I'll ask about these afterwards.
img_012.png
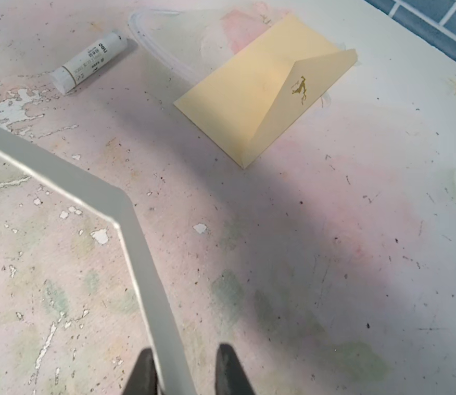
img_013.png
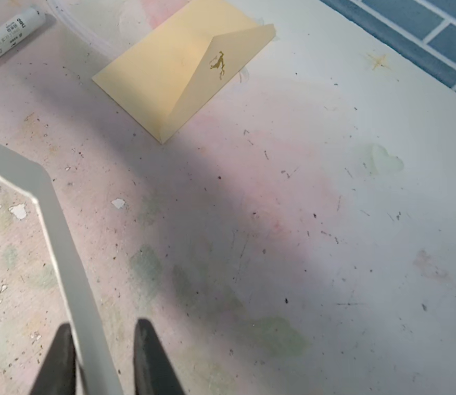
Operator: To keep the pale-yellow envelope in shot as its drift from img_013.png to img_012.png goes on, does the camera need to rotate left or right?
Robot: right
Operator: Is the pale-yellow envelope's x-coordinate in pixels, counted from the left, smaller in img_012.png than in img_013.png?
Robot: no
